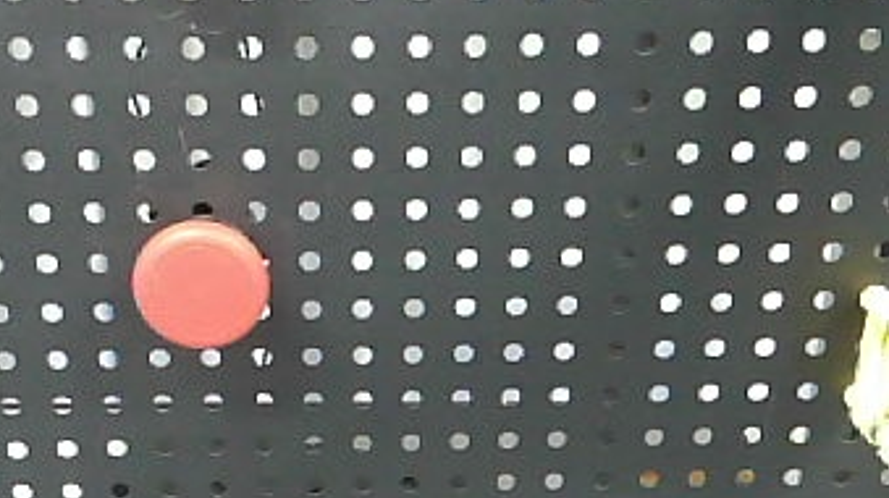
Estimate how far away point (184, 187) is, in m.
0.377
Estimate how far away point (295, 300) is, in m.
0.393
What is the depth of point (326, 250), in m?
0.387
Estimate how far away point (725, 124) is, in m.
0.374
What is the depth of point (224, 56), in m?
0.361
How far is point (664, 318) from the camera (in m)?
0.399
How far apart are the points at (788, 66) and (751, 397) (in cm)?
10.3
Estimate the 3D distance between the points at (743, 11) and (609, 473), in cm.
14.8
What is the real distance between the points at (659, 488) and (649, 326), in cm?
5.9
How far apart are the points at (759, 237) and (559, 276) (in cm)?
6.1
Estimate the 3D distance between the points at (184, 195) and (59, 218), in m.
0.038
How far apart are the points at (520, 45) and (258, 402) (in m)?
0.134
